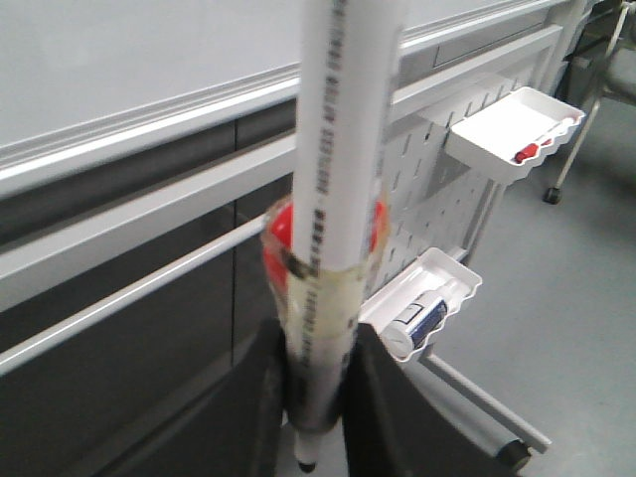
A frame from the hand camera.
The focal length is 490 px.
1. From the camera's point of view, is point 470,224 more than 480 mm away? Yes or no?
yes
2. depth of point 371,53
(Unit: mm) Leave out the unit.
64
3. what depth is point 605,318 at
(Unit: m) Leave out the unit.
1.36
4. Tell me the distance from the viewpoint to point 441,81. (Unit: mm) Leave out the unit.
441
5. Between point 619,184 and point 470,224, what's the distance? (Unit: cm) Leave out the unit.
147
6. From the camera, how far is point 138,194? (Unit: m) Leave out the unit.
0.26
